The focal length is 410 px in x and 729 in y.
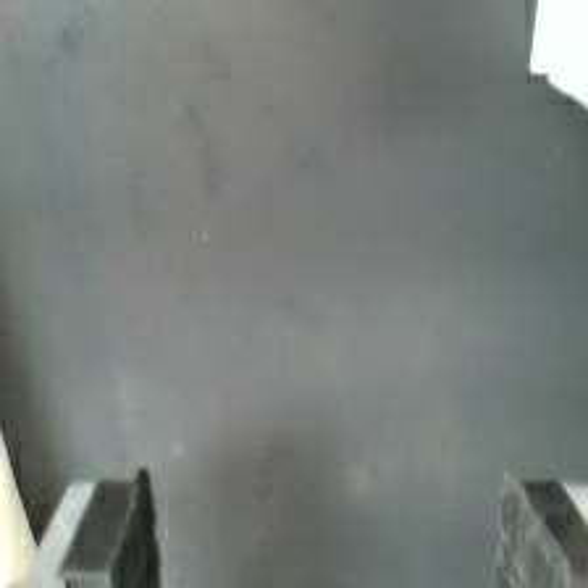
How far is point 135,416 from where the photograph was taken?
15.0 centimetres

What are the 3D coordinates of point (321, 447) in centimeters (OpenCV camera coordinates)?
(0.8, 3.2, 14.8)

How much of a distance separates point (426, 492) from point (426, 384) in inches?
1.02

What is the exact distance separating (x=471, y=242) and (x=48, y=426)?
15.1 cm

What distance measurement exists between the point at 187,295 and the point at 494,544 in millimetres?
122

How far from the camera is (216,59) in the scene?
0.118 m

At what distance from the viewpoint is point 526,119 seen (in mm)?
117

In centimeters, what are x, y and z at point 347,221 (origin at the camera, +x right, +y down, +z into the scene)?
(1.5, -1.2, 12.7)

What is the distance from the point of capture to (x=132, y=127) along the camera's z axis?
0.123 metres

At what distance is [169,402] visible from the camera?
0.483ft

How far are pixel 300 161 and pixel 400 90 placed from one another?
0.100ft

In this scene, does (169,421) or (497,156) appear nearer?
(497,156)

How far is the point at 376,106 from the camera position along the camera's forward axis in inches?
4.66

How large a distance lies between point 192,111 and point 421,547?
0.391ft

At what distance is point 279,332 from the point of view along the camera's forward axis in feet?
0.452

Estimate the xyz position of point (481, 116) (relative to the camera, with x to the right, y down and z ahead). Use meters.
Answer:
(0.052, -0.027, 0.118)

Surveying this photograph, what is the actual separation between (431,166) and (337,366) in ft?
0.154

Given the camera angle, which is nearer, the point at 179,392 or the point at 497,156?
the point at 497,156

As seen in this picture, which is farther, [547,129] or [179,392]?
[179,392]

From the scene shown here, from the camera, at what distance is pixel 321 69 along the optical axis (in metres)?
0.117

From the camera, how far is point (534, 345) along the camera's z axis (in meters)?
0.134
